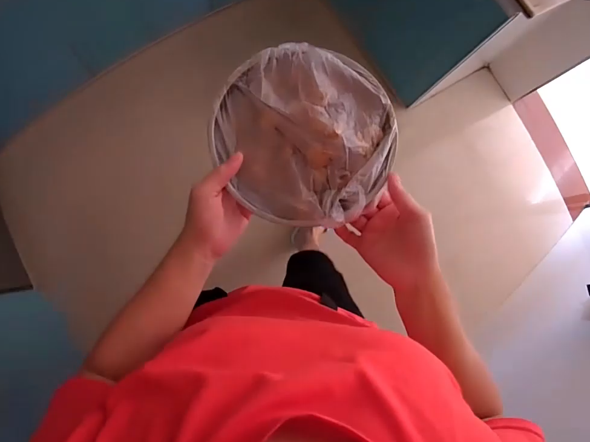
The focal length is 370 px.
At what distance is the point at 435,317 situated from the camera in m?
0.362

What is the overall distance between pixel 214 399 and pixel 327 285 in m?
0.638

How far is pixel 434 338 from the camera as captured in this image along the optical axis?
362mm

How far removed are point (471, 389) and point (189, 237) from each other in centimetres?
34.7

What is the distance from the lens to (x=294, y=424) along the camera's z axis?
0.587 feet

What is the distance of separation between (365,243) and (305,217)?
8.6 cm

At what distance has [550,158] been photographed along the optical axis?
333.5cm

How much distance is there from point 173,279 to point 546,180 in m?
1.662

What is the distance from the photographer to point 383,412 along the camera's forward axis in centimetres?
20.7

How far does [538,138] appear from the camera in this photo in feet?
10.092

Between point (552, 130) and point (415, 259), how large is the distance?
3.470 metres

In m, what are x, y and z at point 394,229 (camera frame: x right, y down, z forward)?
(0.110, 0.010, 0.401)

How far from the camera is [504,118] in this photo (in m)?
1.504

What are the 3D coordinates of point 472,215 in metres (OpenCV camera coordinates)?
(0.863, -0.016, 1.667)

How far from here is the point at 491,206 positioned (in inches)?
61.97

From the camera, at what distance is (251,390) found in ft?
0.698

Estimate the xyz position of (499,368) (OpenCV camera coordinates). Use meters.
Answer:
(0.653, 0.489, 0.999)
